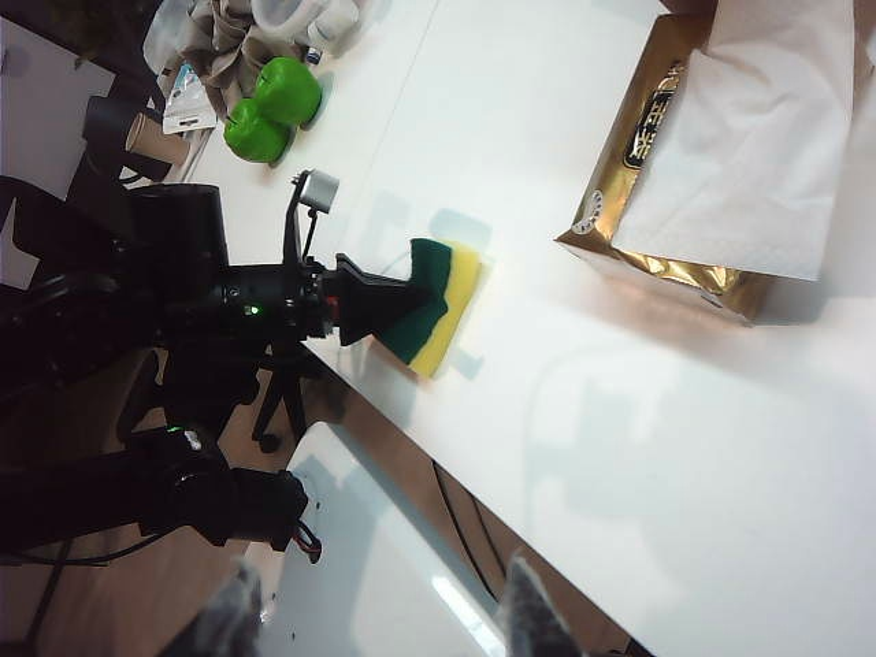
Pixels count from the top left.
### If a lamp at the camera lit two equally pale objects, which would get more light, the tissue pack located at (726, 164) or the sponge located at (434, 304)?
The tissue pack

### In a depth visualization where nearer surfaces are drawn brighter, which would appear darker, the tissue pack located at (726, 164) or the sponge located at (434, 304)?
The sponge

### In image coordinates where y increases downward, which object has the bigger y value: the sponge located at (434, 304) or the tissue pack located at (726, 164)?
The sponge

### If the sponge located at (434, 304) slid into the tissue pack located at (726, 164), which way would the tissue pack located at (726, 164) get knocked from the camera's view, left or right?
Right

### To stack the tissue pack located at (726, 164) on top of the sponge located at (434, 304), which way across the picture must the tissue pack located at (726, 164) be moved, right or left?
Left

